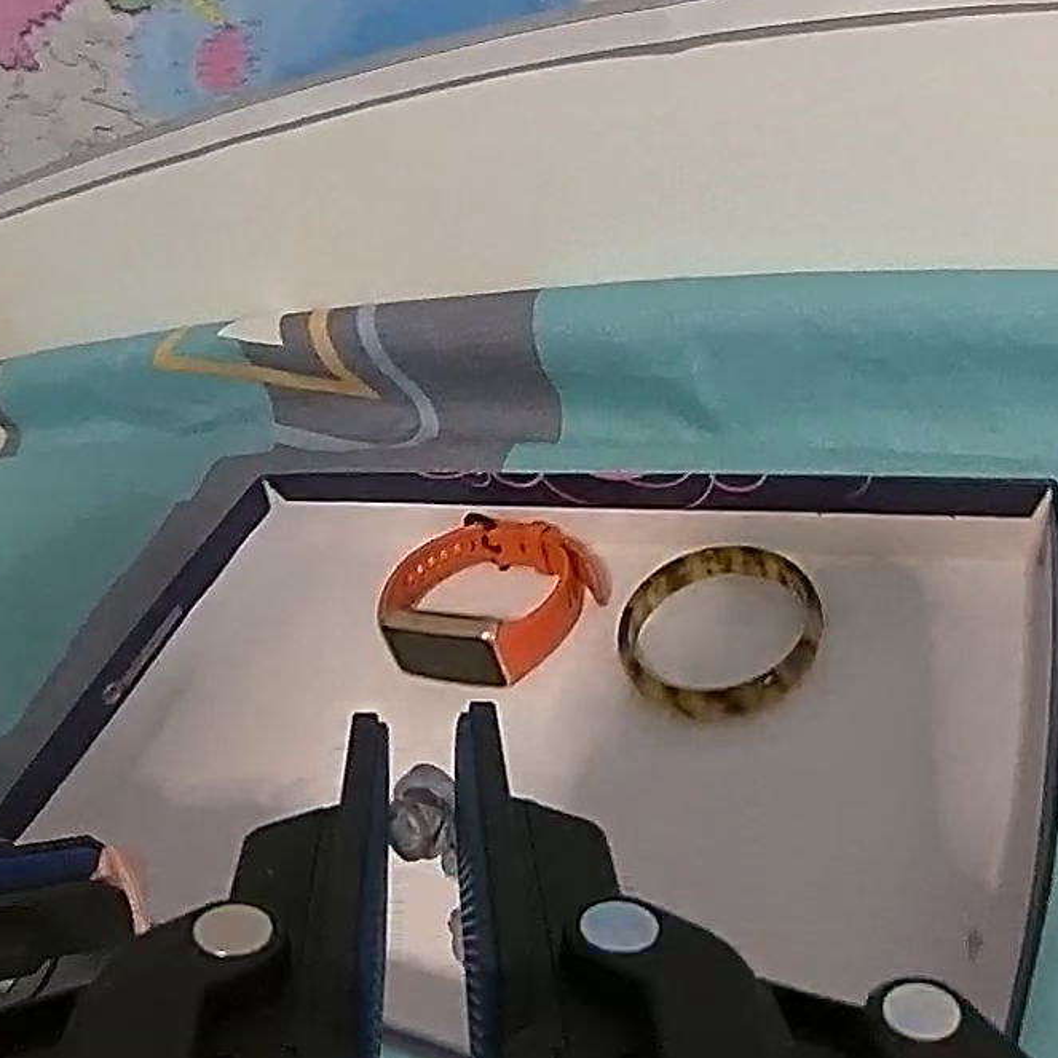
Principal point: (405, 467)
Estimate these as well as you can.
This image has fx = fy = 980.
Relative to the camera, what is the 3D location of the orange watch? Give three values in centimeters along the axes x right, y down, z forward.
Answer: (0.5, 4.6, 29.9)
